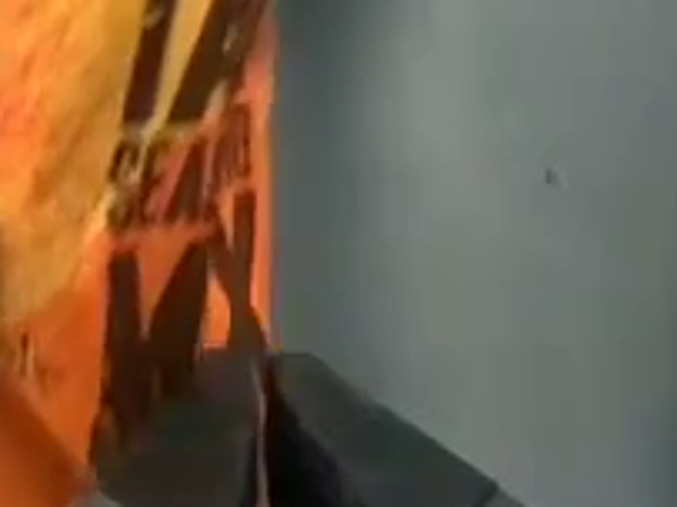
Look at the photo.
Is the spot at (561,418) nearer the camera than the spot at (318,45), or is it the reverse?
Options: the spot at (561,418) | the spot at (318,45)
Answer: the spot at (561,418)
Let me know how far beyond the spot at (215,191) the spot at (338,235) sits along the viewing direction.
Options: 12cm | 28cm | 45cm | 18cm
Answer: 18cm
Say whether the spot at (28,211) is located less than 4cm from the camera that shot this.
Options: No | Yes
Answer: No
